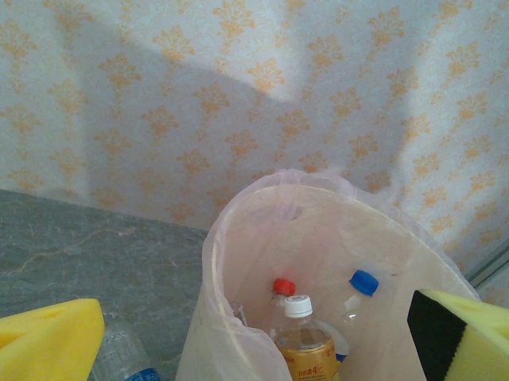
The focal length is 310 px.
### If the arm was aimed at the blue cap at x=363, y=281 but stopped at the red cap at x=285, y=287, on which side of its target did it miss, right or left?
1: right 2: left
2

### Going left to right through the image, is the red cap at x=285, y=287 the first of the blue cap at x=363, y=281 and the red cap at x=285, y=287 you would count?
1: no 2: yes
2

